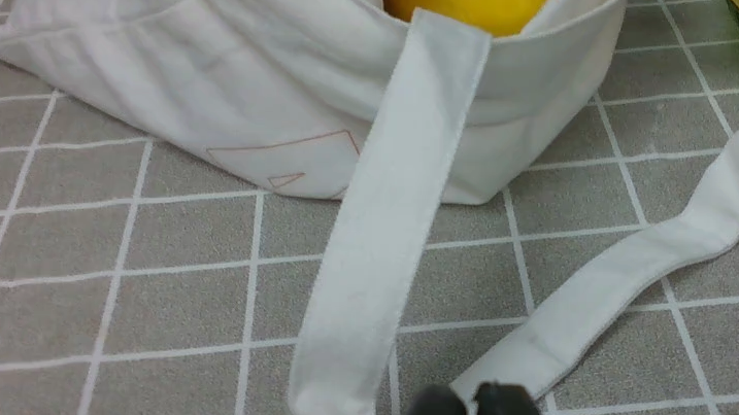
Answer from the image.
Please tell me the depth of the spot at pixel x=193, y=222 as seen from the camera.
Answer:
14.1 inches
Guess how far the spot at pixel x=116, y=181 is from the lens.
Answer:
15.0 inches
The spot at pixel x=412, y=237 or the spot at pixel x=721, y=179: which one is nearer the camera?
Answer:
the spot at pixel x=412, y=237
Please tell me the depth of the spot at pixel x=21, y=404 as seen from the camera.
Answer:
11.9 inches
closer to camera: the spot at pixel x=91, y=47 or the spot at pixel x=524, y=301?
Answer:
the spot at pixel x=524, y=301
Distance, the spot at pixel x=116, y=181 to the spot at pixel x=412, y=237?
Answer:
7.2 inches
